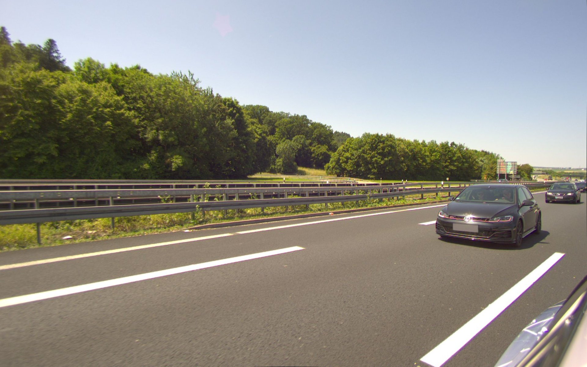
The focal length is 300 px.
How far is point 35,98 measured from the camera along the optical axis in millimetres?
28689

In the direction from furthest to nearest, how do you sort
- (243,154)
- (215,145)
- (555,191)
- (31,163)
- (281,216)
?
1. (243,154)
2. (215,145)
3. (31,163)
4. (555,191)
5. (281,216)

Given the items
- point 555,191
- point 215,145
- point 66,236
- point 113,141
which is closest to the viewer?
point 66,236

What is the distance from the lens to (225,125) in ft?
151

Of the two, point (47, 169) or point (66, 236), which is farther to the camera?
point (47, 169)

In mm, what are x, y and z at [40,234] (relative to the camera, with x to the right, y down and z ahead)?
(-6609, 1391, 8058)

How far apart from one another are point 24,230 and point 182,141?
36.3 metres

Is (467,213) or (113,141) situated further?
(113,141)

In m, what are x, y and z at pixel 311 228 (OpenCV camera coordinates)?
(0.66, 1.46, 9.40)

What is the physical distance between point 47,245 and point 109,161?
2926 cm

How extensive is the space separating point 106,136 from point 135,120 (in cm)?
409

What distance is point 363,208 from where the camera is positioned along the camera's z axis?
1562cm

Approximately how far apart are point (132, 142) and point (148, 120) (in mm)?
4555

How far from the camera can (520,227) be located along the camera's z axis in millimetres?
7326

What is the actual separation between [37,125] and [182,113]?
15.2m

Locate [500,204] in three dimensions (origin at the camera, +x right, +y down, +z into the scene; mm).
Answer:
(5126, 578, 7375)

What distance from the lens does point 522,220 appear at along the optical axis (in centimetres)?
709

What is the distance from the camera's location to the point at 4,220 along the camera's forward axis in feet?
22.2

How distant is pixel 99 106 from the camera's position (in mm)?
34124

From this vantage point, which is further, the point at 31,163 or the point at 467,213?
the point at 31,163

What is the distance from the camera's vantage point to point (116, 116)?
3536cm

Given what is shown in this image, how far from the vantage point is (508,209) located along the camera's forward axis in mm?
7058

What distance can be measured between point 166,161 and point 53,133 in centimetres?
1128
